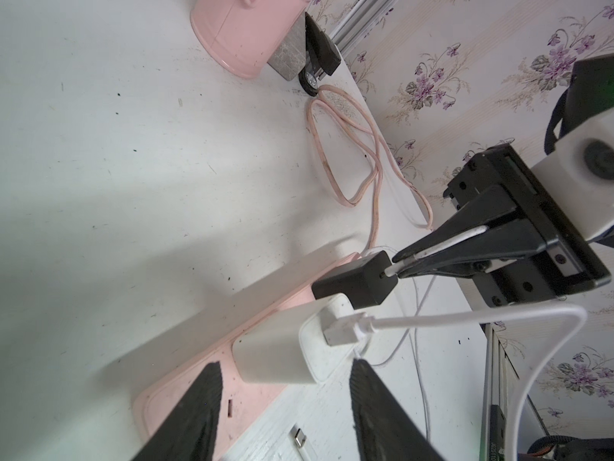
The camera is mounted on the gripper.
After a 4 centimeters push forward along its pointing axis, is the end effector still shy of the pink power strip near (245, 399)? no
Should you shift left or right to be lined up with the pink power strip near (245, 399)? Pretty sure it's left.
